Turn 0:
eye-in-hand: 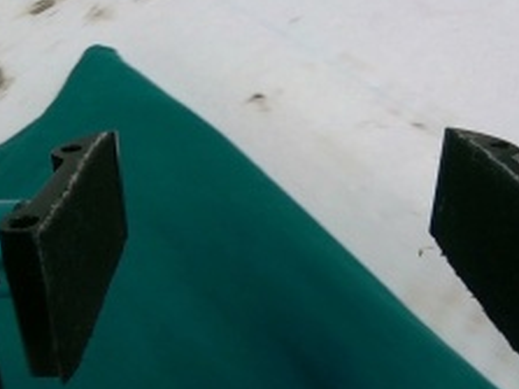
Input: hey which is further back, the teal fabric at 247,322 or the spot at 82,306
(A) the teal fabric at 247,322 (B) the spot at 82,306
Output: A
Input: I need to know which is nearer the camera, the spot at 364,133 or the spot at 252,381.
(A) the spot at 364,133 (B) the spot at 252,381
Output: B
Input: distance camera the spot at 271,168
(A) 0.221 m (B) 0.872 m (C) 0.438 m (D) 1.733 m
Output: A
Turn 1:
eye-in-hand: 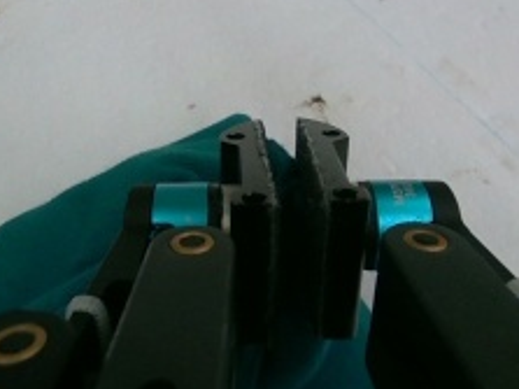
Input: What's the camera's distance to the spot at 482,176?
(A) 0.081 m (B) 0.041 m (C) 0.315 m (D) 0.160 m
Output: D
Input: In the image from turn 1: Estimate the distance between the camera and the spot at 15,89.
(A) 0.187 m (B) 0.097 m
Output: A
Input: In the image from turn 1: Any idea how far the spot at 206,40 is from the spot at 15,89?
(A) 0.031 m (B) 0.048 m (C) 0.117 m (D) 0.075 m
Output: D
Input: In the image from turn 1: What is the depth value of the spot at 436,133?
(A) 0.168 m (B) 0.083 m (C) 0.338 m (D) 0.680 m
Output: A
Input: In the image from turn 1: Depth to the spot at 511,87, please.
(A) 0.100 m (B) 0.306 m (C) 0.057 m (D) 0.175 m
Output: D
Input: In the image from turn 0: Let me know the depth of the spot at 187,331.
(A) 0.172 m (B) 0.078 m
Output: A
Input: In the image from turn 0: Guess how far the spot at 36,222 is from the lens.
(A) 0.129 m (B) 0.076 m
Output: B
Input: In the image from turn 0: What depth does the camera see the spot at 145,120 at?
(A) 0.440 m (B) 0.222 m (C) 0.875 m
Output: B
